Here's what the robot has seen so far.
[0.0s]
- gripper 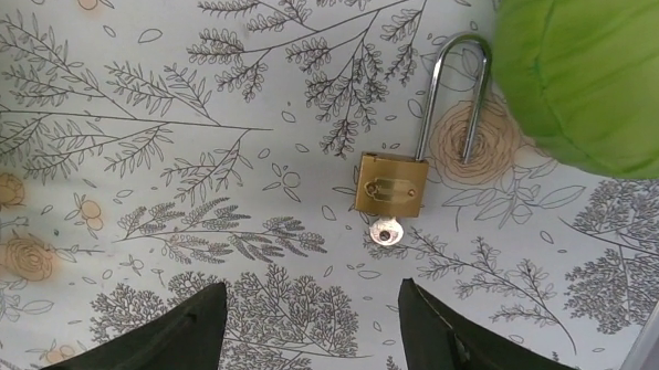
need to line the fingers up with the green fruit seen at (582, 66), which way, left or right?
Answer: Right
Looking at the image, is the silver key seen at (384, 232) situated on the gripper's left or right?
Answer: Right
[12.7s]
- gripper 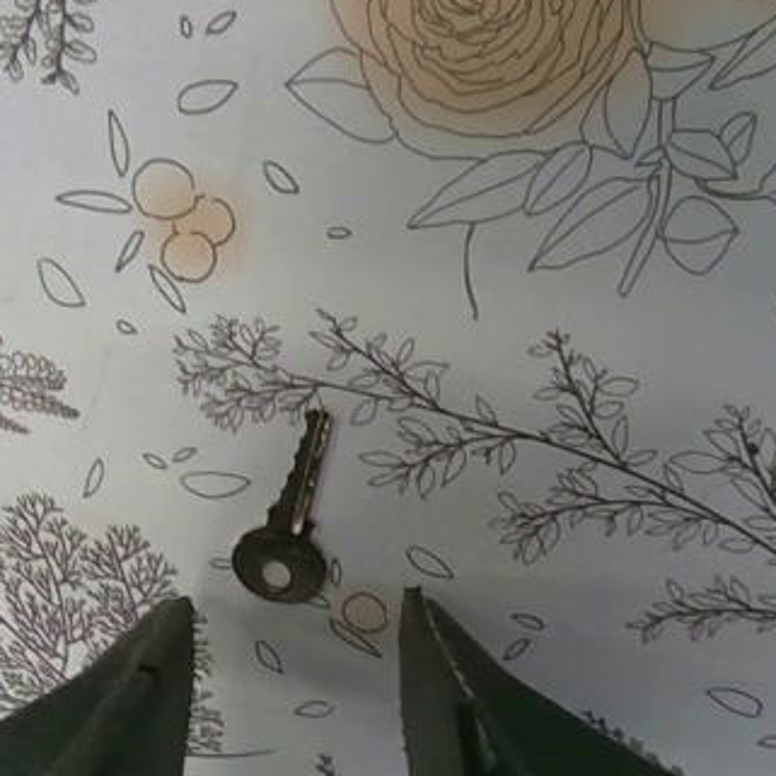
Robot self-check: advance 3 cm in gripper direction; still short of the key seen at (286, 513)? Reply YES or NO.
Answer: NO
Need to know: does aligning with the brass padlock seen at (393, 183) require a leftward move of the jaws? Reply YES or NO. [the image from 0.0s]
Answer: NO
